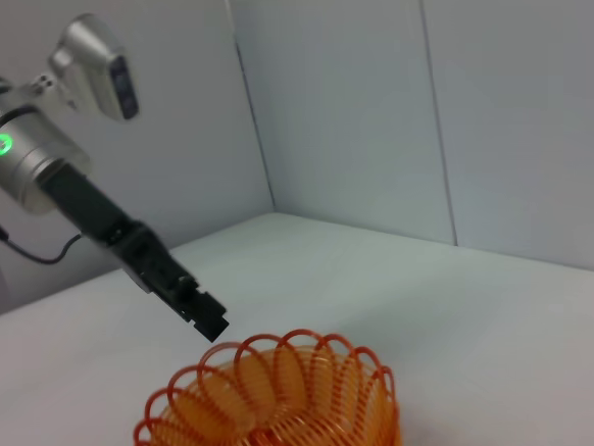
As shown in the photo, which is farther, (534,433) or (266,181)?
(266,181)

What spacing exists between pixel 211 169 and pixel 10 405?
51.2cm

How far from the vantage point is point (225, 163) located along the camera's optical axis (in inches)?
40.20

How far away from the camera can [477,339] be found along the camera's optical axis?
1.649 ft

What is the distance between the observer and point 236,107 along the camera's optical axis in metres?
1.019

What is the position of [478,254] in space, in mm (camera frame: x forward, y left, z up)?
(663, -195, -34)

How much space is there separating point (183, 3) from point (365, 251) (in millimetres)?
492

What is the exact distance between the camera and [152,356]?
0.613m

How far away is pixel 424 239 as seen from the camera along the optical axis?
0.748m

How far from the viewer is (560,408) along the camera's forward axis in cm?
40.0

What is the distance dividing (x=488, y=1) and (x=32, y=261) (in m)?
0.699

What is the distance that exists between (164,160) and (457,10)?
533 millimetres

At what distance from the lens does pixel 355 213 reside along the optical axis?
856mm

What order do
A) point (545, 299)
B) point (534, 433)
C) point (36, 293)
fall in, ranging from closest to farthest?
point (534, 433), point (545, 299), point (36, 293)

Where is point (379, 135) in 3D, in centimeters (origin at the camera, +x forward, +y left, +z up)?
(75.6, -10.1, 10.8)

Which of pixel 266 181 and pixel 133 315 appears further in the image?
pixel 266 181

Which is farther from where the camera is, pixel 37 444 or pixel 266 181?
pixel 266 181

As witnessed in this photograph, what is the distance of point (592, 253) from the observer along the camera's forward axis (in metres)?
0.553

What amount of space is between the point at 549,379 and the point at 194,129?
0.700 meters

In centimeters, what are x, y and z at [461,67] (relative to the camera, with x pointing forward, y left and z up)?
(60.8, -16.2, 15.3)

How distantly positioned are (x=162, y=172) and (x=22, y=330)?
31.4 cm

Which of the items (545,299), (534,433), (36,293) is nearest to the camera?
(534,433)

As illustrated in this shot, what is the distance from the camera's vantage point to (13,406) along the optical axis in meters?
0.588
